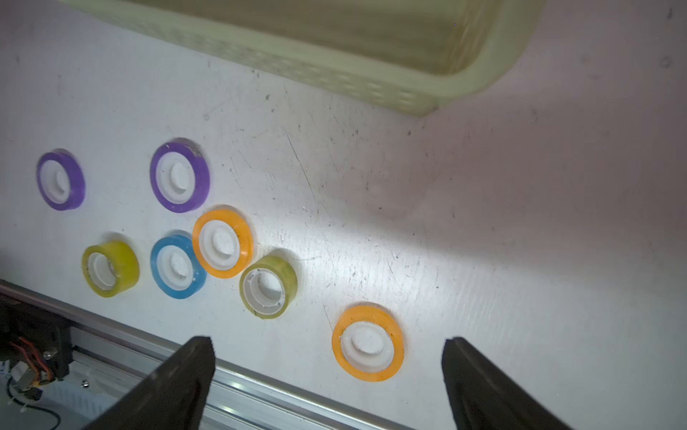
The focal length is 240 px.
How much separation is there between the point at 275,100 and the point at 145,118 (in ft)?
0.415

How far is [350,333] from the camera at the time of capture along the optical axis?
0.197m

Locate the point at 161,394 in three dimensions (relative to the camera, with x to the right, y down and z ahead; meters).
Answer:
(-0.049, 0.047, 0.068)

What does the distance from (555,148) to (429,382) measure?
0.176m

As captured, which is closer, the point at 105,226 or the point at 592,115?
the point at 592,115

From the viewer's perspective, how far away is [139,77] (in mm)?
209

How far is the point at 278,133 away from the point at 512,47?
14.8 centimetres

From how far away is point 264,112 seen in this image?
0.613ft

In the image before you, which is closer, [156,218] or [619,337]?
[619,337]

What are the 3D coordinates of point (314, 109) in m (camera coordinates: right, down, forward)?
(-0.014, -0.072, 0.177)

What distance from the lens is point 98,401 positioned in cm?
28.2

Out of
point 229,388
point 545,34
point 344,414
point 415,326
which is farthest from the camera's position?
point 229,388

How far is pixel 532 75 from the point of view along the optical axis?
0.144 meters

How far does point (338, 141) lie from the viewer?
177 mm

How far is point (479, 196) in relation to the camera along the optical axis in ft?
0.526

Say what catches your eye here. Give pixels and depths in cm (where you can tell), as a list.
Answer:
- orange roll [367, 344]: 19.6 cm
- tape [268, 286]: 20.9 cm
- storage box [334, 44]

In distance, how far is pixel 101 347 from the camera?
0.269 metres

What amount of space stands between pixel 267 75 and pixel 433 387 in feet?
0.844
